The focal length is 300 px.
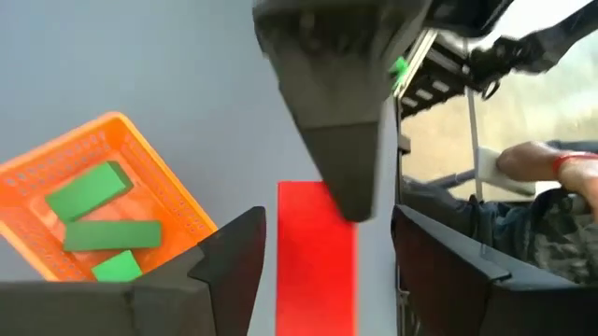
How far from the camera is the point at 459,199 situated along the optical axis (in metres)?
0.814

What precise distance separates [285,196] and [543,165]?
643mm

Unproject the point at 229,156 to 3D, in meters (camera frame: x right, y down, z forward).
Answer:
(-0.086, -0.017, 0.360)

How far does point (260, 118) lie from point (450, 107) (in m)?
1.544

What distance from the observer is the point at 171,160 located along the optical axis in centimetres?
32.6

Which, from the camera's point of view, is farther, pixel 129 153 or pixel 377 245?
pixel 377 245

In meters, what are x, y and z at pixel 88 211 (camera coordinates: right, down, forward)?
(-0.190, 0.036, 0.268)

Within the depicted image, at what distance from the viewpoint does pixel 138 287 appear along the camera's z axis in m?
0.040

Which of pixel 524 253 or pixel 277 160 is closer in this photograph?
pixel 277 160

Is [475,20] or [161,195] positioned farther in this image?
[161,195]

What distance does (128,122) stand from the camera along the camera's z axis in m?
0.258

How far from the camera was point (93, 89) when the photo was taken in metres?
0.303

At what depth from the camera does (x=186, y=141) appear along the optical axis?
33.9 cm

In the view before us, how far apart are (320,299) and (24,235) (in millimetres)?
234

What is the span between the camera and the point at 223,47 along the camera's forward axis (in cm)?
38.8

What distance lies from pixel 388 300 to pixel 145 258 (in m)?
0.330

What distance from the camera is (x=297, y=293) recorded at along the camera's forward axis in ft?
0.353
